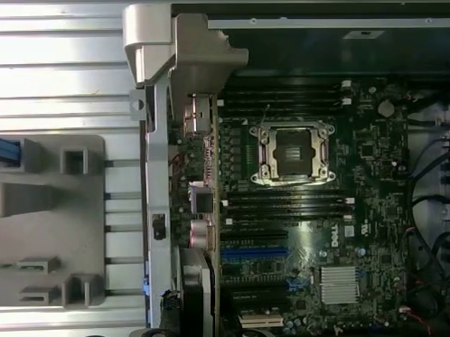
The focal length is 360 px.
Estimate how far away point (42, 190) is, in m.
0.406
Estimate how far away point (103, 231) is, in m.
0.435
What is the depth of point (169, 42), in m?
0.267
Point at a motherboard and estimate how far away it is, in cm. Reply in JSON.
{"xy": [307, 220], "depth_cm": 42.7}
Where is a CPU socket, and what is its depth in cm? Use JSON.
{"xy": [294, 148], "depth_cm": 42.1}
